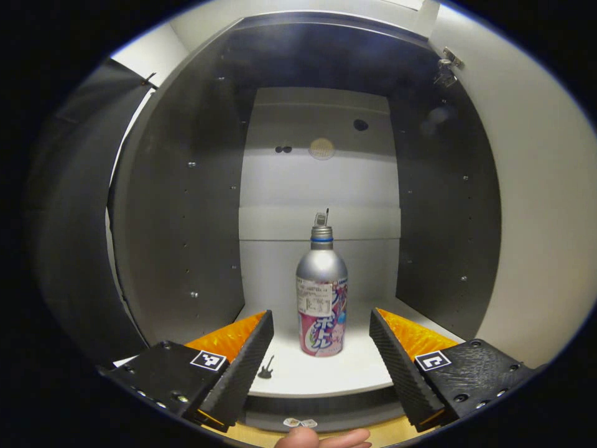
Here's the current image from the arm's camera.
Point column 411, row 308 is it farther from camera than point column 446, row 206? Reply YES or NO. YES
Point column 458, row 233 is it farther from camera than point column 406, row 249? Reply YES or NO. NO
Point column 204, row 104 is it farther from camera than point column 294, row 313? Reply YES or NO. NO
I'd like the distance from the camera to point column 471, row 302. Use m. Point column 471, row 302 is at a depth of 0.169 meters.
Q: distance between point column 411, row 308 and point column 294, row 313 (m)? The distance separating point column 411, row 308 and point column 294, row 313 is roughly 0.235 meters.
